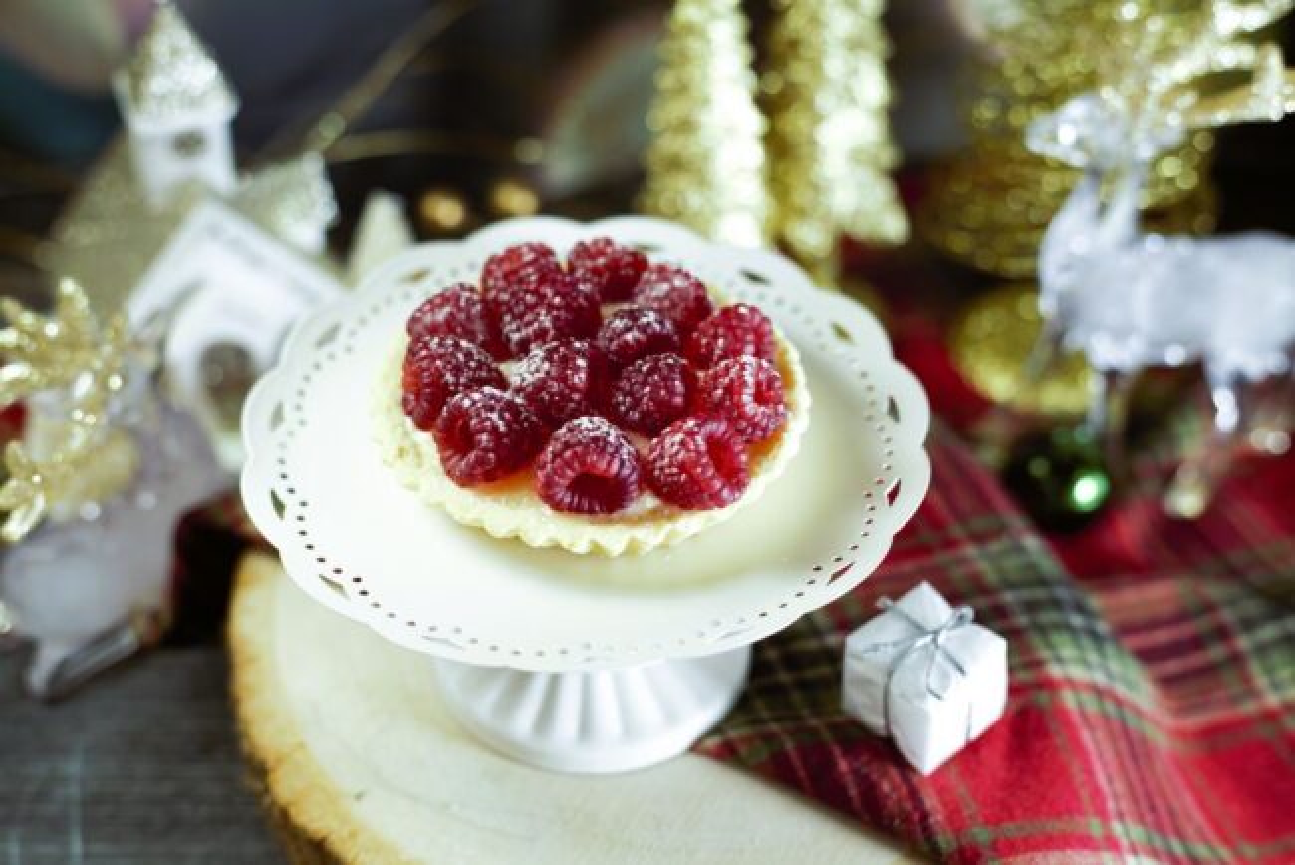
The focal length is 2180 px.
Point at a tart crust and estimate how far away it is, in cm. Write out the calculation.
Location: (560, 527)
Endpoints: (397, 475), (776, 479)
Size in pixels = √((776 − 397)² + (479 − 475)²) = 379 px
Real size ≈ 7.9 cm
Distance from the camera = focal length × real size ÷ size in pixels = 2180 × 7.9 ÷ 379 = 45.4 cm
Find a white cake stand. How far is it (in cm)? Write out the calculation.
Location: (564, 606)
Endpoints: (254, 517), (917, 505)
Size in pixels = √((917 − 254)² + (517 − 505)²) = 663 px
Real size ≈ 14.3 cm
Distance from the camera = focal length × real size ÷ size in pixels = 2180 × 14.3 ÷ 663 = 47.0 cm
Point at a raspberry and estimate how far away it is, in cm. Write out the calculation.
Location: (487, 435)
Endpoints: (437, 447), (540, 423)
Size in pixels = √((540 − 437)² + (447 − 423)²) = 106 px
Real size ≈ 2.2 cm
Distance from the camera = focal length × real size ÷ size in pixels = 2180 × 2.2 ÷ 106 = 45.2 cm
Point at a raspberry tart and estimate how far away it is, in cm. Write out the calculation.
Location: (588, 401)
Endpoints: (377, 393), (807, 409)
Size in pixels = √((807 − 377)² + (409 − 393)²) = 430 px
Real size ≈ 9.1 cm
Distance from the camera = focal length × real size ÷ size in pixels = 2180 × 9.1 ÷ 430 = 46.1 cm
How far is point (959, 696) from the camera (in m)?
0.475
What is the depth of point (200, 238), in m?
0.566
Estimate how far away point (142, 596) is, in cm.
57.6
